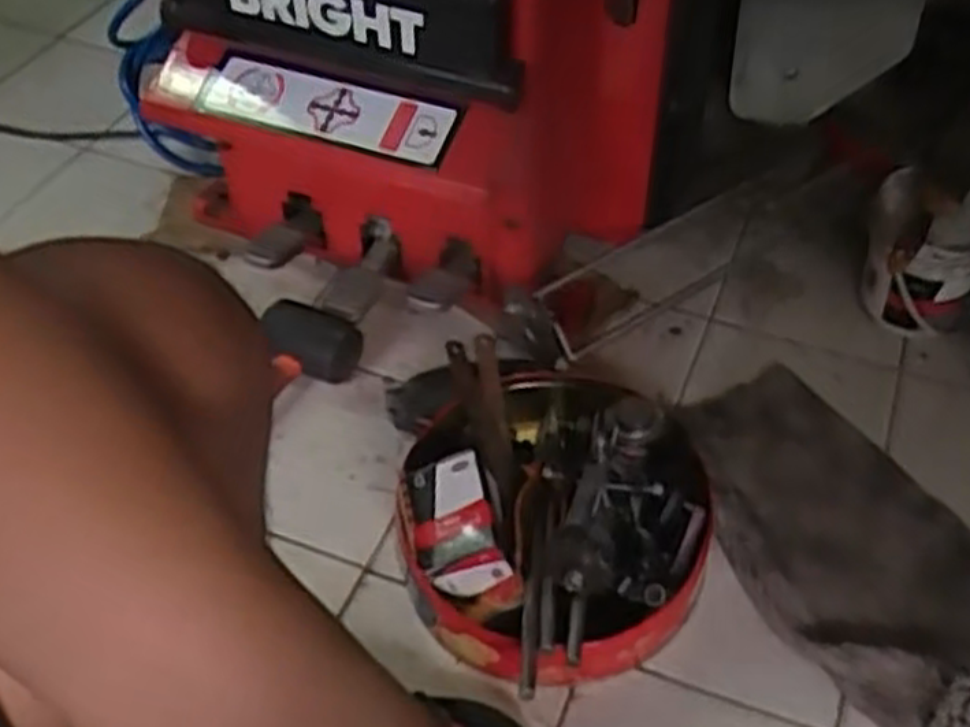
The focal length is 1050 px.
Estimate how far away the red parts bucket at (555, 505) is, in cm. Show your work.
Edge pixels: (529, 372), (529, 699)
Physical span ≈ 26.6 cm
Span in the image = 699 - 372 = 327 px
Depth = focal length * physical span / span in the image = 1050 * 26.6 / 327 = 85.4 cm
